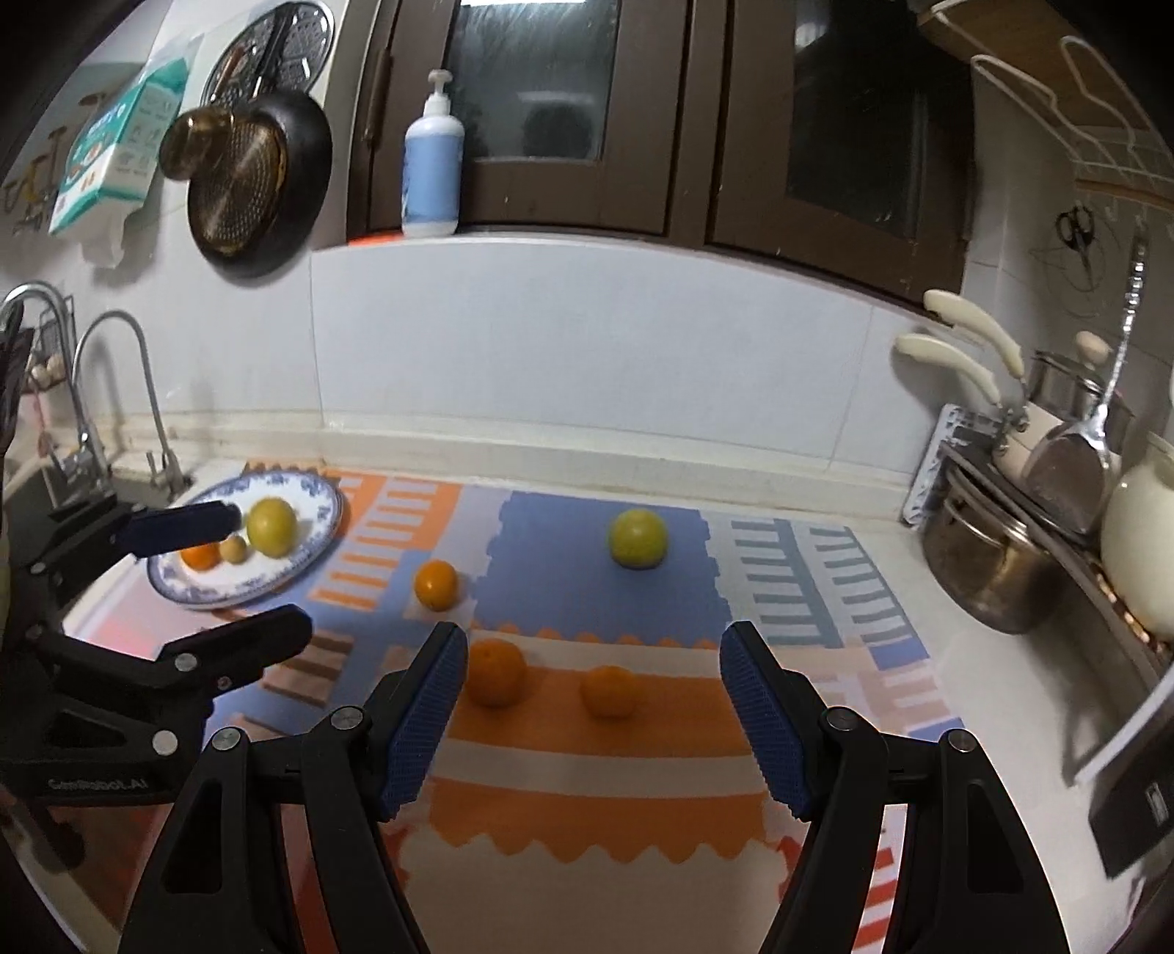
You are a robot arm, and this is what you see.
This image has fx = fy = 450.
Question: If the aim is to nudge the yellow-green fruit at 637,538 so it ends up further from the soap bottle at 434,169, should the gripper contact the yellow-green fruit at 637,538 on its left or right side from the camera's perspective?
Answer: Left

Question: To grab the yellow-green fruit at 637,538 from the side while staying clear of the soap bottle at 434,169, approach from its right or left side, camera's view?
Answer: Right

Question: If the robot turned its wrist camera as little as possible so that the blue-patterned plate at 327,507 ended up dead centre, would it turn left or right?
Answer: Left

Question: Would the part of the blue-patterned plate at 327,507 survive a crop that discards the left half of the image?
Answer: No

